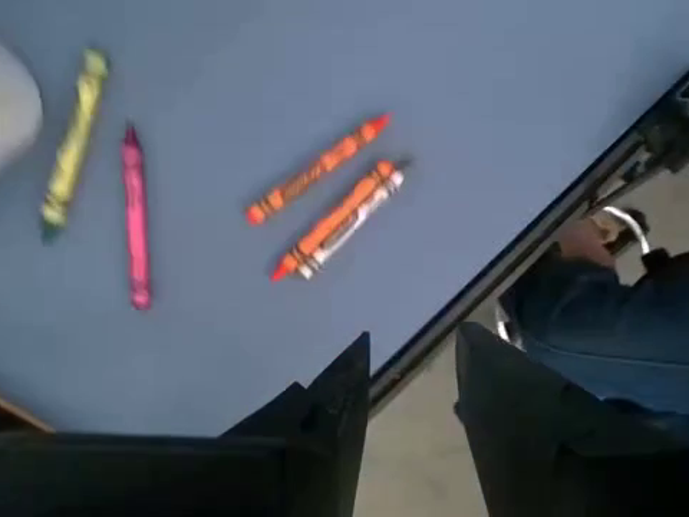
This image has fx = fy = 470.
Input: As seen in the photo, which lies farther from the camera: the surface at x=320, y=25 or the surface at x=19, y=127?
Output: The surface at x=320, y=25
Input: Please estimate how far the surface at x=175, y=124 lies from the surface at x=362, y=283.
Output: 13.4 cm
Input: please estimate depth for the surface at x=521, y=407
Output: 6.8 cm
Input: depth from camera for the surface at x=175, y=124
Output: 22.8 cm
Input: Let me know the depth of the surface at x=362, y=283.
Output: 28.1 cm
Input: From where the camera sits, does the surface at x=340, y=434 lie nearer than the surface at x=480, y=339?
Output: Yep
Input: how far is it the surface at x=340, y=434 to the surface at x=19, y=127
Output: 20.0 cm
